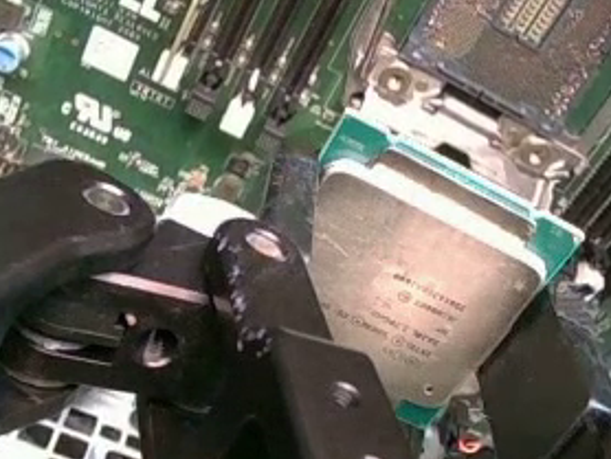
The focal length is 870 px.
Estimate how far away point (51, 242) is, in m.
0.094
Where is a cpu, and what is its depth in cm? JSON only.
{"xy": [427, 280], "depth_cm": 14.8}
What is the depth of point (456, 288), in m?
0.149
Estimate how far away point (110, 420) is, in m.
0.324
